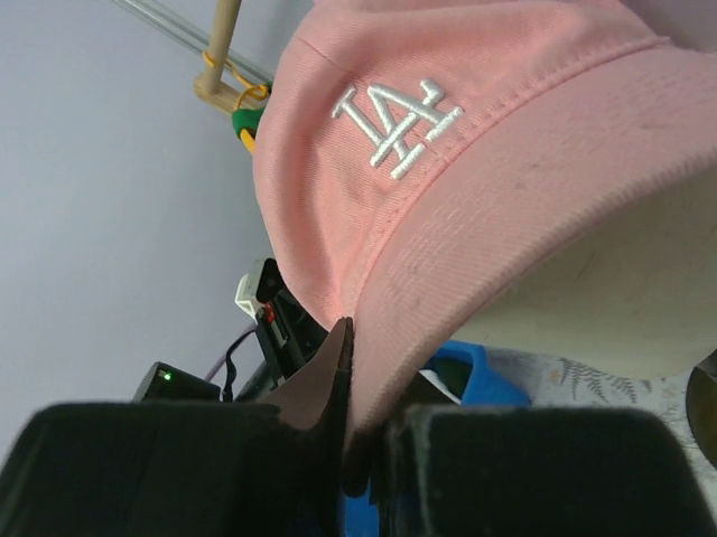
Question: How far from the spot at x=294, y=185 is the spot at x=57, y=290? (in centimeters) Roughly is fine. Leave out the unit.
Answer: 70

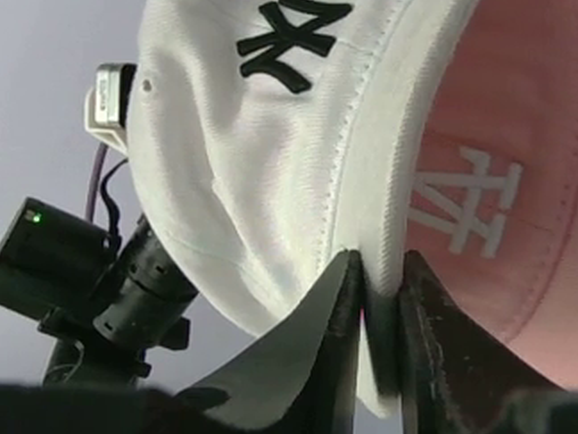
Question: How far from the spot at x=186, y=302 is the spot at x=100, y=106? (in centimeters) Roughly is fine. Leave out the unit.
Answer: 13

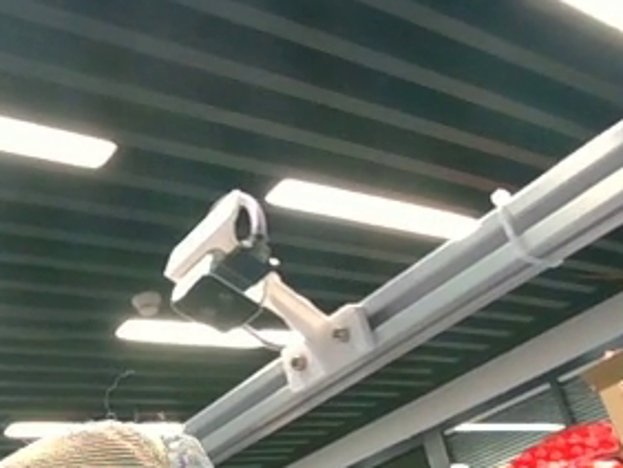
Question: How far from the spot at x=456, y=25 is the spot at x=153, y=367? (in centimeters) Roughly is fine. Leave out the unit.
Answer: 196

